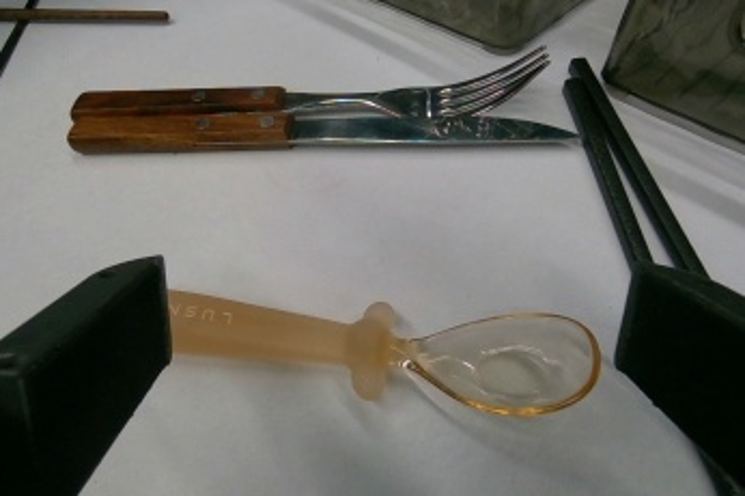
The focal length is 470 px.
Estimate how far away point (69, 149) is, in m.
0.21
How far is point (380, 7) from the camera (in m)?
0.24
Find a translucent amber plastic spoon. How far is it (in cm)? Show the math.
Location: (513, 363)
Endpoints: (381, 391), (387, 305)
Span in pixels = sqrt((387 - 381)^2 + (391 - 305)^2) = 86 px
Real span ≈ 2.5 cm
Distance = focal length * real span / span in pixels = 470 * 2.5 / 86 = 13.7 cm
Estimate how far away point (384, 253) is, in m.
0.15
